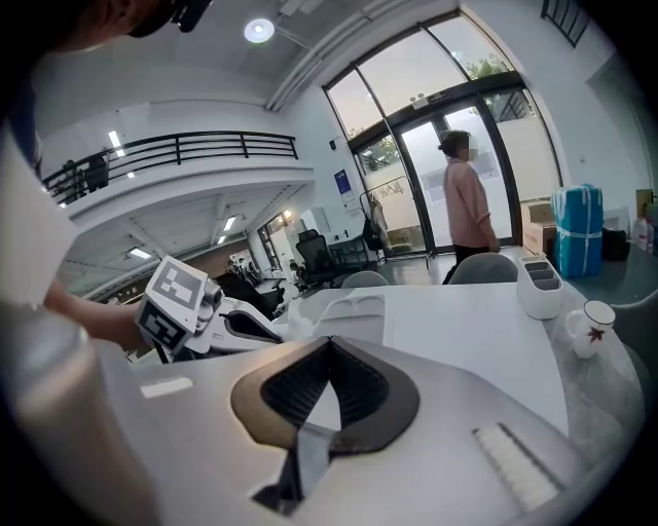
Is it the spot at [457, 333] or the spot at [214, 179] that's farther from the camera?
Options: the spot at [457, 333] | the spot at [214, 179]
Answer:
the spot at [214, 179]
Is the spot at [393, 266] nearer to the point the photo was taken from than the spot at [330, 211]?
Options: Yes | No
Answer:
Yes
Need depth of the spot at [358, 222] from the camera.
Options: 494 centimetres | 307 centimetres
Answer:
307 centimetres
Does the spot at [343, 228] lie beyond 200 centimetres of the camera?
Options: Yes | No
Answer:
Yes
Estimate depth: the spot at [359, 117].
Options: 485 centimetres | 236 centimetres
Answer:
236 centimetres
Give an estimate of the distance between the spot at [393, 266] and the spot at [214, 179].
Options: 98 centimetres | 183 centimetres | 340 centimetres | 632 centimetres
Answer:
340 centimetres
How far is the spot at [330, 211] away from the spot at [359, 117]?
Options: 115 centimetres | 205 centimetres | 64 centimetres
Answer:
205 centimetres
